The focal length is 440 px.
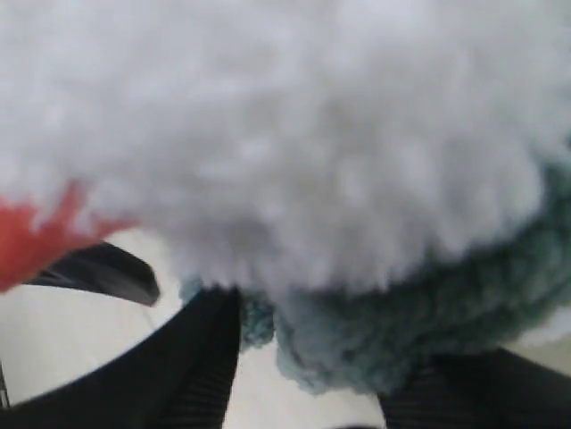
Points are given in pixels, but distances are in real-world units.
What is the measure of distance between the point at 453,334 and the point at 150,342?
5.3cm

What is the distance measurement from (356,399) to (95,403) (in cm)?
15.9

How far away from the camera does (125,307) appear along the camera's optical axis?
305 mm

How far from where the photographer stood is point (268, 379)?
223 mm

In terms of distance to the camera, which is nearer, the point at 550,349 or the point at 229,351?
the point at 229,351

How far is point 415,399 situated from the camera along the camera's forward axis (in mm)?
78

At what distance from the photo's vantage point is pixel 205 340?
0.08 m

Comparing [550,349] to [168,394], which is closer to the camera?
[168,394]

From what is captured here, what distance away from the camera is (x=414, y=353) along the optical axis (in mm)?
76

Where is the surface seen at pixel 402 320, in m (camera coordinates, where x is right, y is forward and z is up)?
(0.020, 0.073, -0.021)

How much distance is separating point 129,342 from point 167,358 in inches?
9.67

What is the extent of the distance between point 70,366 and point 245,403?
0.563 feet

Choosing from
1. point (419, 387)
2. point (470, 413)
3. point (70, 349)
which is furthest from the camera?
point (70, 349)

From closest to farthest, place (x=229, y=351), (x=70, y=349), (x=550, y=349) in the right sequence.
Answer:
(x=229, y=351)
(x=550, y=349)
(x=70, y=349)

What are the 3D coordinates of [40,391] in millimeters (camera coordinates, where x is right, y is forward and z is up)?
(-191, 347, -152)

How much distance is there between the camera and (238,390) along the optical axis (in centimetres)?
23.2

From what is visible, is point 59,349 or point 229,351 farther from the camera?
point 59,349

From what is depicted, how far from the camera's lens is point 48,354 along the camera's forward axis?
1.145 ft

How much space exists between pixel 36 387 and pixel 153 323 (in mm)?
149

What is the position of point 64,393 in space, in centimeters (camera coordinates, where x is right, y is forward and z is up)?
(-3.1, 6.2, -2.7)

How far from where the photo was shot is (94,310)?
1.068 feet

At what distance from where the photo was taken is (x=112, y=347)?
0.30m

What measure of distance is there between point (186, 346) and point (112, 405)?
21 millimetres
